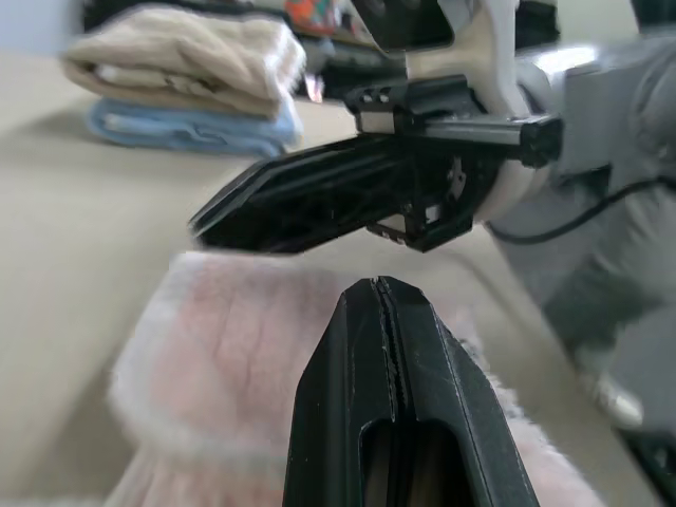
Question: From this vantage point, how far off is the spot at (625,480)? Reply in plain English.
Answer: The estimated depth of the spot at (625,480) from the camera is 146 millimetres.

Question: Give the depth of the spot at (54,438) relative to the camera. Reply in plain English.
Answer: The spot at (54,438) appears at a camera distance of 125 millimetres.

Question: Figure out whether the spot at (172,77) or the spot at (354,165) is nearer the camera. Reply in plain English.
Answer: Measured from the camera, the closer of the spot at (354,165) and the spot at (172,77) is the spot at (354,165).

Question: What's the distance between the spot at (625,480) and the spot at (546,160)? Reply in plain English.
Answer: The spot at (625,480) and the spot at (546,160) are 120 millimetres apart.

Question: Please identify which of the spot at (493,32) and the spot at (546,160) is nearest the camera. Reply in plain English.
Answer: Checking the spot at (493,32) against the spot at (546,160), the one with less depth is the spot at (546,160).

